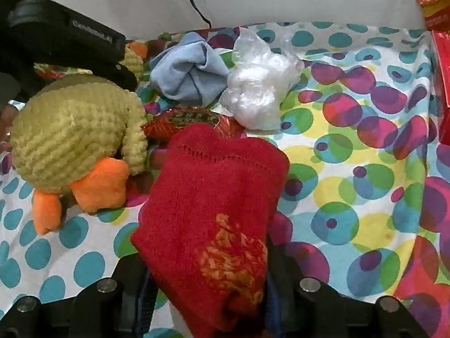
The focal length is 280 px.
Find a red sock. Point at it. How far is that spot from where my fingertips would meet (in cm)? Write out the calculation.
Where the fingertips would meet: at (208, 238), depth ~ 12.9 cm
Red sock: at (220, 212), depth ~ 8.9 cm
Forward = object depth - fingertip depth = 8.9 - 12.9 = -4.0 cm
Right of the fingertips ~ 0.3 cm
Down from the fingertips ~ -2.1 cm
Total distance = sqrt(forward**2 + right**2 + down**2) = sqrt((-4.0)**2 + 0.3**2 + (-2.1)**2) = 4.5 cm
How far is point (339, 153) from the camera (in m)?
0.15
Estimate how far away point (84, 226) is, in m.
0.17
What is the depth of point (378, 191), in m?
0.12
